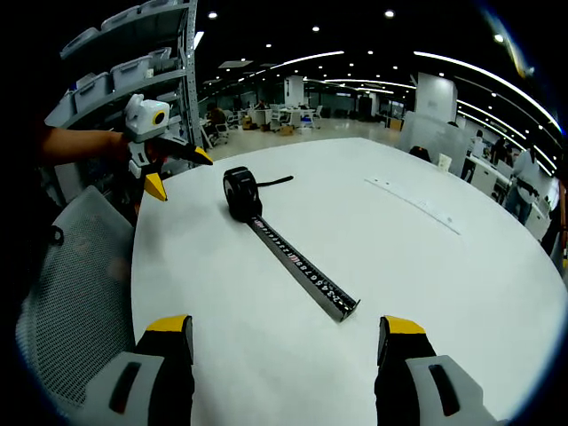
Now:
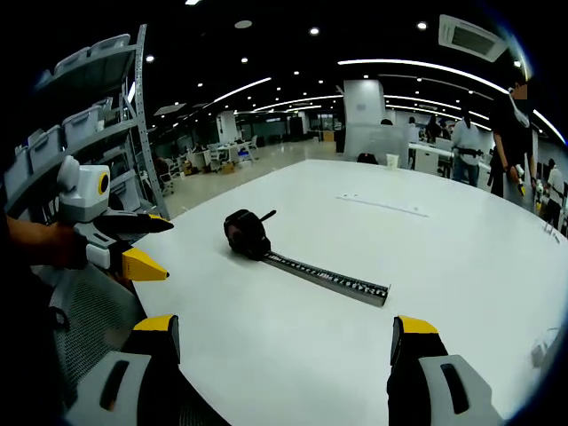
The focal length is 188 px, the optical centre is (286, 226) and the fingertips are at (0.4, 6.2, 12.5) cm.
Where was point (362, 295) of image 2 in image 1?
[323, 297]
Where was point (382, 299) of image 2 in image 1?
[341, 313]
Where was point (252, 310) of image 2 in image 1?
[211, 267]
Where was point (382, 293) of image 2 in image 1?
[346, 307]
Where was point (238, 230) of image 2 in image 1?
[230, 186]
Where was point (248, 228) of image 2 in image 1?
[241, 186]
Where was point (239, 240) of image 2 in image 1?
[232, 196]
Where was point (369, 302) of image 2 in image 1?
[328, 309]
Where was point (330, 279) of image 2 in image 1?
[298, 264]
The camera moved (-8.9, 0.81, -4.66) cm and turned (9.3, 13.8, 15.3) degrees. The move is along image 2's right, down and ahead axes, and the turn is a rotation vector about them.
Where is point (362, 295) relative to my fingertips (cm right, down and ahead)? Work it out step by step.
Match in image 1: (323, 297)
Lens distortion: too large to triangulate
Estimated depth ≈ 23.8 cm
Right of the camera ≈ 10.7 cm
Down from the camera ≈ 9.7 cm
Offset = (right, down, depth) - fingertips = (10.7, 9.7, 23.8) - (0.4, 6.2, 12.5) = (10.3, 3.5, 11.3) cm
Would the fingertips close on that exact spot? no
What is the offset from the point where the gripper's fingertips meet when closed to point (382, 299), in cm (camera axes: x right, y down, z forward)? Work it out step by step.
Match in image 1: (341, 313)
Lens distortion: too large to triangulate
Estimated depth ≈ 22.2 cm
Right of the camera ≈ 13.2 cm
Down from the camera ≈ 10.1 cm
Offset = (right, down, depth) - fingertips = (13.2, 10.1, 22.2) - (0.4, 6.2, 12.5) = (12.8, 3.9, 9.7) cm
Would the fingertips close on that exact spot? no
